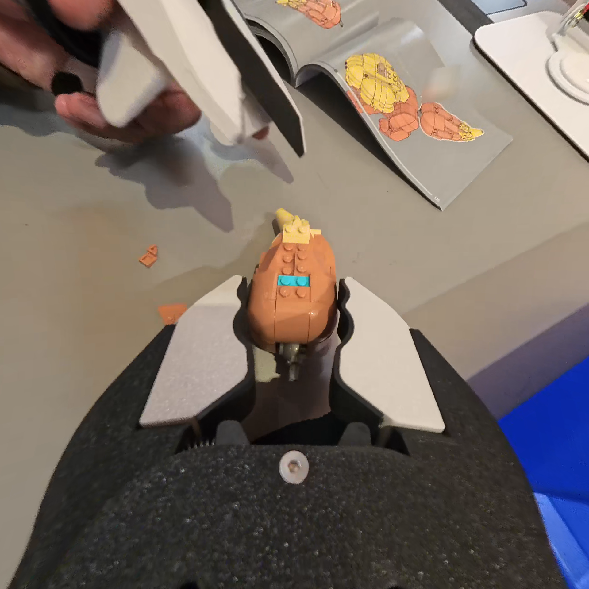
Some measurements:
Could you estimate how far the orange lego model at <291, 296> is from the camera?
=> Roughly 4.7 inches from the viewpoint.
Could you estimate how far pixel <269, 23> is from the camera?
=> Roughly 8.6 inches from the viewpoint.
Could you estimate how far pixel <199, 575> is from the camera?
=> Roughly 1.5 inches from the viewpoint.
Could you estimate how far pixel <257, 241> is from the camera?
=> Roughly 7.2 inches from the viewpoint.
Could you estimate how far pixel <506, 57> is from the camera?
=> Roughly 11.0 inches from the viewpoint.
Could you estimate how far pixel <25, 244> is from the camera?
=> Roughly 6.4 inches from the viewpoint.
